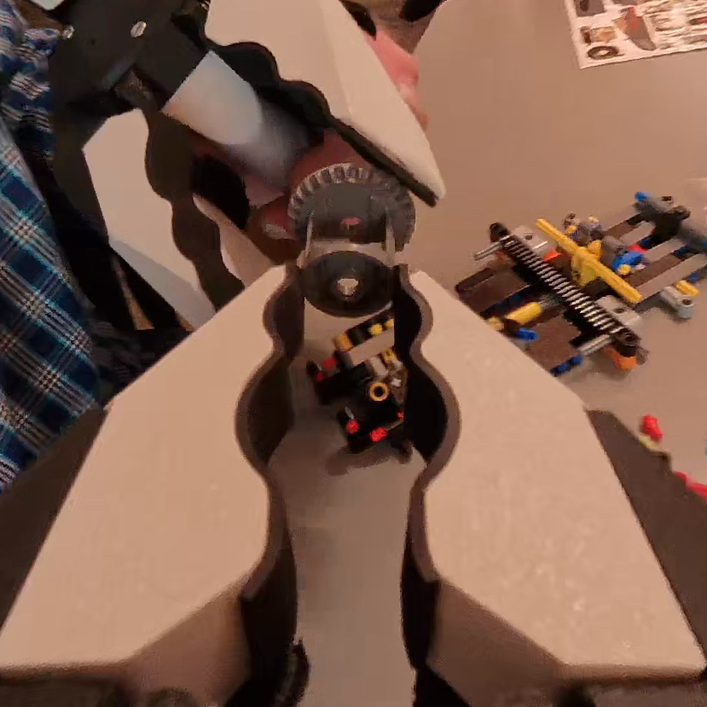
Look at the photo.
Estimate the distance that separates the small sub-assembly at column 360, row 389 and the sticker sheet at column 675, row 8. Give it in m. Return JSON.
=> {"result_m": 0.434}
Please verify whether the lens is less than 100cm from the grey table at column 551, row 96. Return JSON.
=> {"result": true}
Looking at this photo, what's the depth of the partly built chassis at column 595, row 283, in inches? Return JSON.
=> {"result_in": 12.8}
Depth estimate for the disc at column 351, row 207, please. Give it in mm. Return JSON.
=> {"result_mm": 149}
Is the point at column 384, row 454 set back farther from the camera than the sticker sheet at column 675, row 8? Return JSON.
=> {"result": false}
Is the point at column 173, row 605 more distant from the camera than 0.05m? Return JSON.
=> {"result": true}
